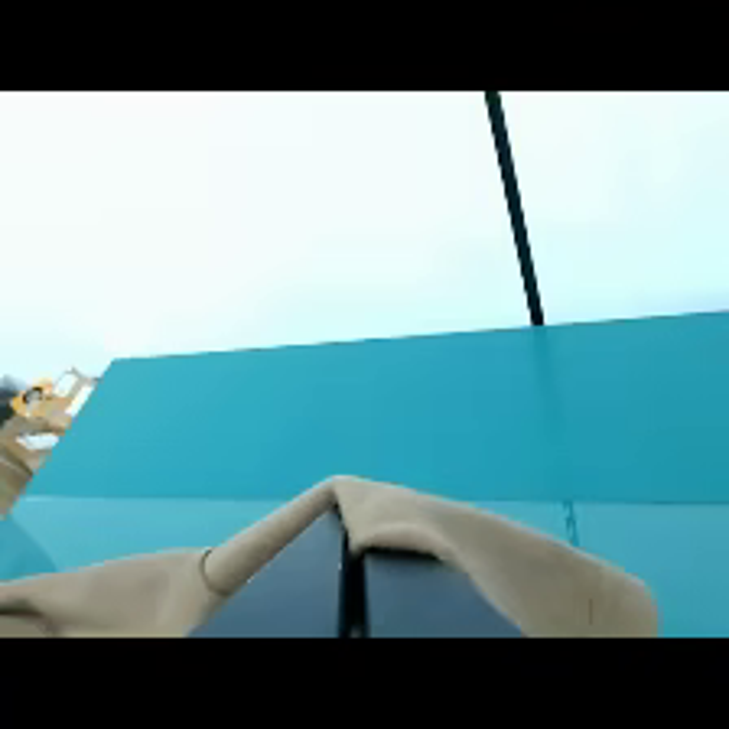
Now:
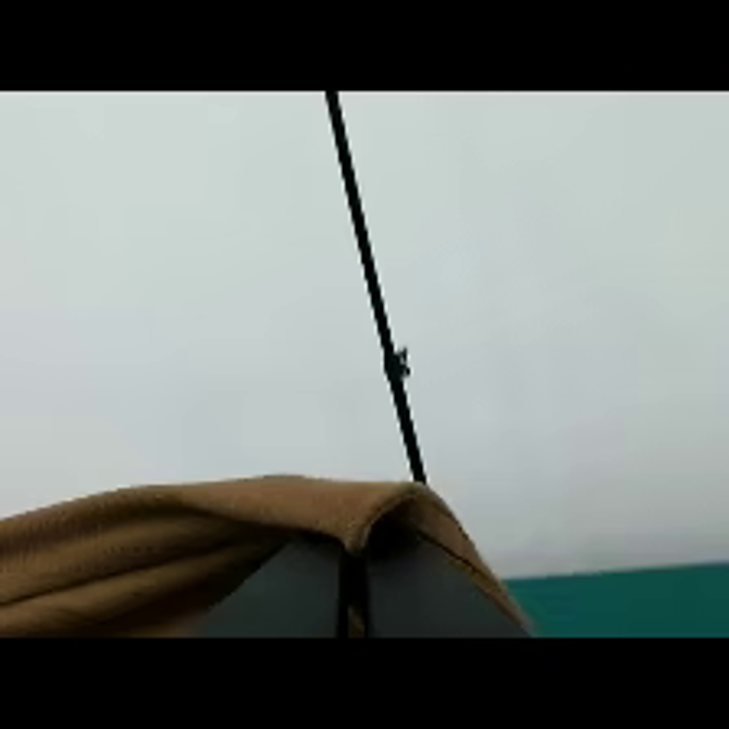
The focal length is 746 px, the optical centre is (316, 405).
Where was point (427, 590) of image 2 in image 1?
on the gripper
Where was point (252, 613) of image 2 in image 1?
on the gripper
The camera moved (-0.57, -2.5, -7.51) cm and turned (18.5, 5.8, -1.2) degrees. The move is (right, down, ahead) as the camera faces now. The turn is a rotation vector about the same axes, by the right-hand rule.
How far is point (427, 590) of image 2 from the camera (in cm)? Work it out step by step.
In image 1: it moves with the camera, so can't triangulate
Depth by eye ≈ 11.9 cm
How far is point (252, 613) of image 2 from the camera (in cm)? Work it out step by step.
In image 1: it moves with the camera, so can't triangulate
Depth by eye ≈ 11.2 cm
